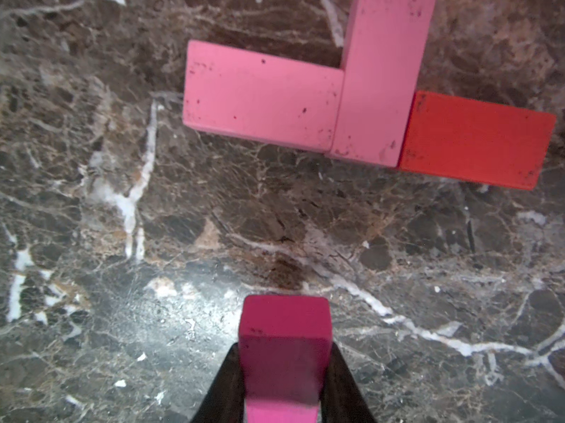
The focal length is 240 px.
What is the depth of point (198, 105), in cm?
9.4
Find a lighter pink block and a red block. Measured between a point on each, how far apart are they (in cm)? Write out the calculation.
Lighter pink block: at (380, 80), depth ≈ 9.6 cm
Red block: at (472, 139), depth ≈ 10.0 cm
Gap in the image plane ≈ 4.6 cm
Depth gap = 10.0 - 9.6 = 0.4 cm
Distance = sqrt(gap in the image plane^2 + depth gap^2) = sqrt(4.6^2 + 0.4^2) = 4.6 cm
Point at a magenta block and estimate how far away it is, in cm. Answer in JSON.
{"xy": [285, 344], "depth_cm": 7.6}
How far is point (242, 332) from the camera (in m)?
0.077
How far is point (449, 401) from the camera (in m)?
0.141
